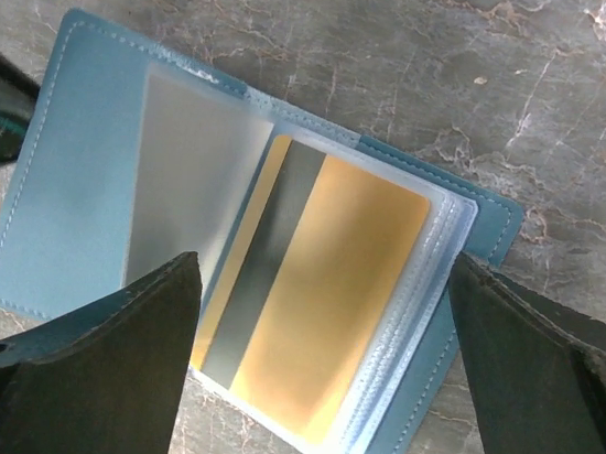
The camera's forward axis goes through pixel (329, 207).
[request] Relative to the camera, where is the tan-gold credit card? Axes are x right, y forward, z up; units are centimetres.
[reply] 0.0, 14.6, -0.6
